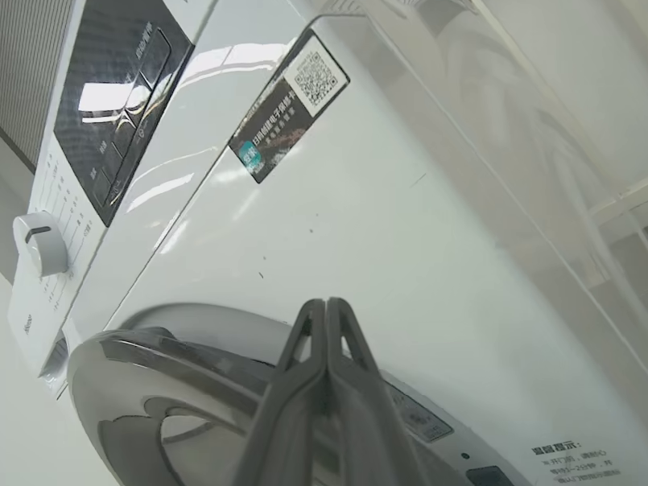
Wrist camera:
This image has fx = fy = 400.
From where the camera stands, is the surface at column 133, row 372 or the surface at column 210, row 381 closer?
surface at column 210, row 381
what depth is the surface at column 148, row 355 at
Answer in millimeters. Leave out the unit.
195
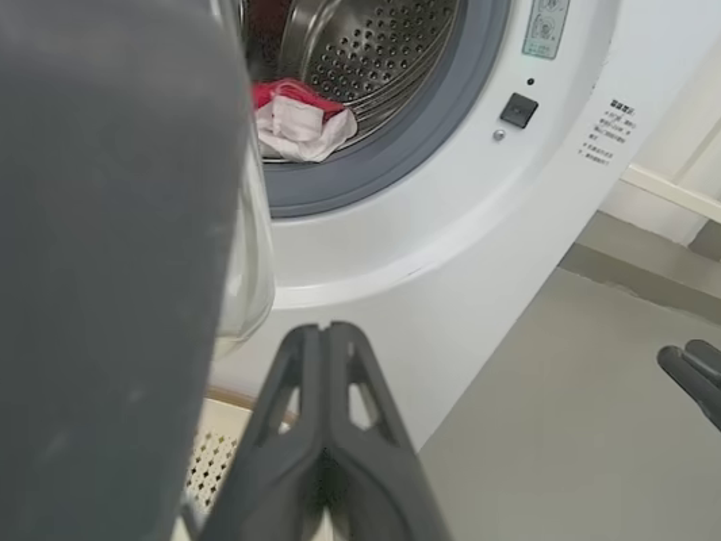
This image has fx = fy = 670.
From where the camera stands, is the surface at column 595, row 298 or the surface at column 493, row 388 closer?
surface at column 493, row 388
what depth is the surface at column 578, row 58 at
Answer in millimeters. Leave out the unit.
474
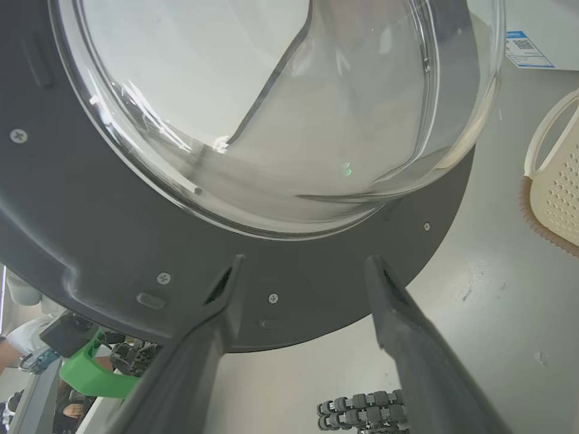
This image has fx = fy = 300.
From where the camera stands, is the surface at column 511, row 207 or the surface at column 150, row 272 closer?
surface at column 150, row 272
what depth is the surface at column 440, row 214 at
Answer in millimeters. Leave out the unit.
295
